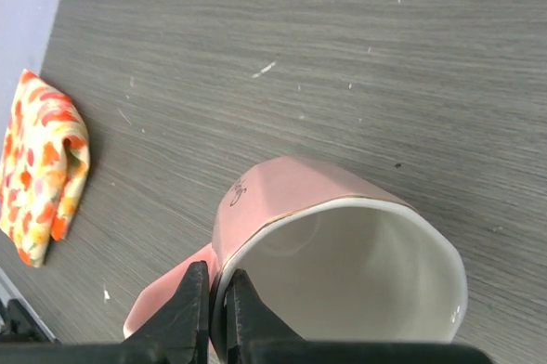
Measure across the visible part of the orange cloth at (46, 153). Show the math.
True size ~ 22.2 cm
Edges: (22, 258), (60, 93)
Size in the image = sqrt((60 - 22)**2 + (258 - 93)**2) = 169 px
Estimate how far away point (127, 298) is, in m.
0.43
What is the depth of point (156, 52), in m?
0.43
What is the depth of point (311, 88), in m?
0.31
